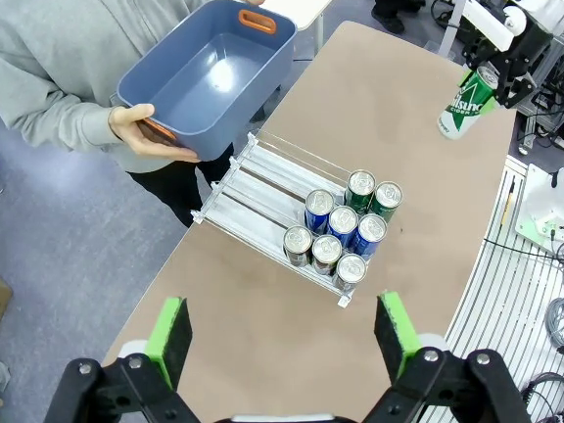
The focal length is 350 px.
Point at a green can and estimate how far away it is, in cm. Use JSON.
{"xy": [387, 196], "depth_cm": 61.7}
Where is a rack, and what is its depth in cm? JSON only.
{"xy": [257, 201], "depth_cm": 77.7}
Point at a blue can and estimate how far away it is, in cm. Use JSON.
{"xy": [319, 201], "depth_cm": 62.4}
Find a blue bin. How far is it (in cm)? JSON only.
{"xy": [211, 73], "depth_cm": 64.2}
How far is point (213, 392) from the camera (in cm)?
61.9
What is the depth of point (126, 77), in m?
0.526
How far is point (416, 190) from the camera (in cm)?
77.1
